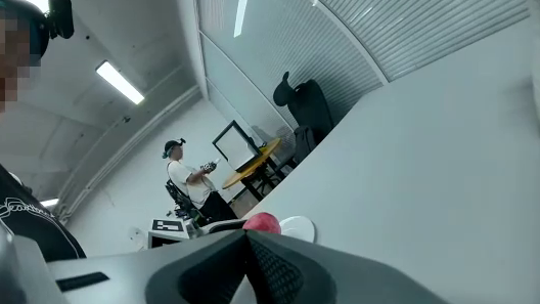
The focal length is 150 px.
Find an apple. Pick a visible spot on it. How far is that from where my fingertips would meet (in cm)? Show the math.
Where the fingertips would meet: at (240, 228), depth ≈ 10.7 cm
Apple: at (264, 223), depth ≈ 26.5 cm
Forward = object depth - fingertip depth = 26.5 - 10.7 = 15.8 cm
Right of the fingertips ≈ 3.2 cm
Down from the fingertips ≈ 6.9 cm
Distance = sqrt(forward^2 + right^2 + down^2) = sqrt(15.8^2 + 3.2^2 + 6.9^2) = 17.5 cm
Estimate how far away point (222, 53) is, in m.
1.634
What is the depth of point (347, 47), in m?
0.628
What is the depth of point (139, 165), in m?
3.612
